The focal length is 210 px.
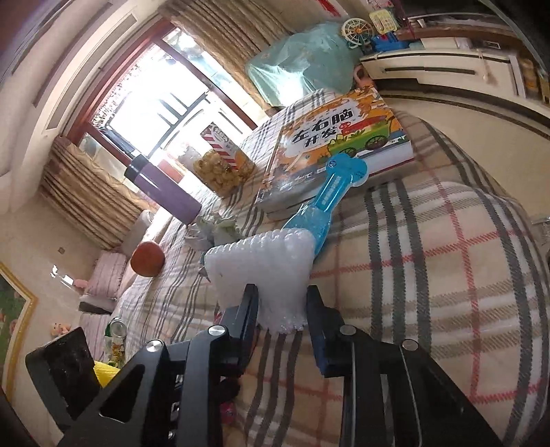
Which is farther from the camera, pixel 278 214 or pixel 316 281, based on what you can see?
pixel 278 214

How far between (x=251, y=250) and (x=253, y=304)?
2.8cm

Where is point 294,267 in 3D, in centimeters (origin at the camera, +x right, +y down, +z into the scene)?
(0.7, 1.6, 10.6)

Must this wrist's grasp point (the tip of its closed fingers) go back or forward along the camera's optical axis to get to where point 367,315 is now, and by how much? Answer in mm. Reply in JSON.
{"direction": "back", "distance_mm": 30}

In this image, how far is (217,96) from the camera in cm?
195.7

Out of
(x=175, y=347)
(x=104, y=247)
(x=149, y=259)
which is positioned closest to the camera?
(x=175, y=347)

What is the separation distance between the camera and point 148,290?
414mm

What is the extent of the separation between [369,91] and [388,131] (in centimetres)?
11.3

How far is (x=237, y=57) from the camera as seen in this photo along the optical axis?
5.333 feet

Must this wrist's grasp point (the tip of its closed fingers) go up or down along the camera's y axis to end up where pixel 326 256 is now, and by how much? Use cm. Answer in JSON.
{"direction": "up", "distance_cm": 2.3}

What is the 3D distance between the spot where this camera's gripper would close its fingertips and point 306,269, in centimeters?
3.1

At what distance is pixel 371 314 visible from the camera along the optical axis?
98mm

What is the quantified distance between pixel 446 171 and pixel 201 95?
3.997 m

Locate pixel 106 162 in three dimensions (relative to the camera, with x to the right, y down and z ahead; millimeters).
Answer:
(-2473, -1058, 2121)

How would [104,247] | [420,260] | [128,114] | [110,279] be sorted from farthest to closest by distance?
[128,114], [104,247], [110,279], [420,260]

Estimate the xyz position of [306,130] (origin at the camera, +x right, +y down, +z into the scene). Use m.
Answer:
(0.034, -0.135, 0.245)

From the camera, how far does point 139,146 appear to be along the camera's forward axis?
294.0cm

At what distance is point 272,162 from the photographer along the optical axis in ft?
0.812

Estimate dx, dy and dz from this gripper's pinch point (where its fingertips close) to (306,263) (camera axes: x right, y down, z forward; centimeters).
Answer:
(1.2, -2.2, -2.2)

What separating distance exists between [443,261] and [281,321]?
9.7 centimetres

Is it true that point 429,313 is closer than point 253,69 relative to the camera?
Yes

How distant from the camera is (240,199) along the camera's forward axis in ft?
1.053

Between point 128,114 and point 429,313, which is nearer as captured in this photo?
point 429,313

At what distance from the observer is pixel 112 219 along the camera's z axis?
2.000 m

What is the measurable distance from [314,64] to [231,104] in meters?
1.251

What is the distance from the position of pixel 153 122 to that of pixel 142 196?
1757mm

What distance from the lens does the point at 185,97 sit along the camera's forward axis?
285.4cm
